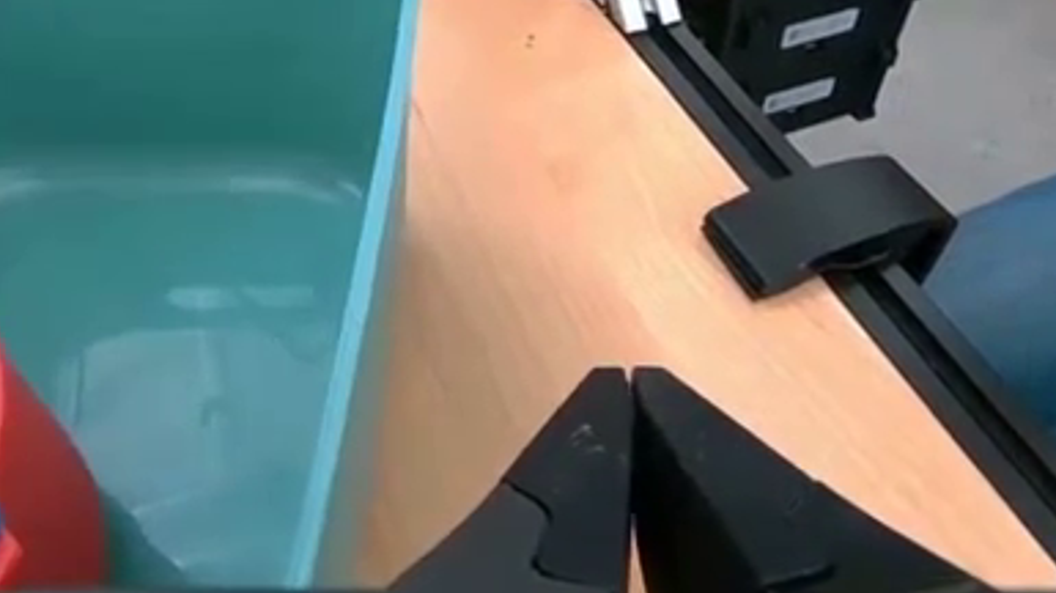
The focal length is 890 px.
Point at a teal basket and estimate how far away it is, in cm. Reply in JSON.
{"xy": [127, 127], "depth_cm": 22.2}
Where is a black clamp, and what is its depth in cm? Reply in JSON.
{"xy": [846, 218], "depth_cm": 21.1}
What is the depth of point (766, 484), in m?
0.07
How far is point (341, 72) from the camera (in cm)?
20.7
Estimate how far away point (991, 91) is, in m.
1.43
